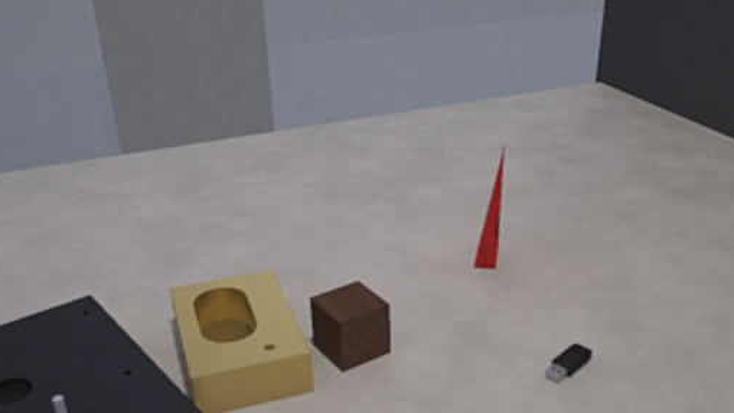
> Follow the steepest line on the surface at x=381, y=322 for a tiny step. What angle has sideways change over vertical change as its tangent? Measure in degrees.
0
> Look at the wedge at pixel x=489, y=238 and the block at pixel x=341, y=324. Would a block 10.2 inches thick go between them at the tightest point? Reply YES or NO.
NO
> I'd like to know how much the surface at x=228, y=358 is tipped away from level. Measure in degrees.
0
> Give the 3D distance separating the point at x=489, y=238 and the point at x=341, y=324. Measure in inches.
8.0
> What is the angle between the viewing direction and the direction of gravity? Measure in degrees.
65
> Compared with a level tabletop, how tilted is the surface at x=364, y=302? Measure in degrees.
0
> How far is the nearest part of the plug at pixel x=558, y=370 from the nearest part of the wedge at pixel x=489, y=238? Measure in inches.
5.6
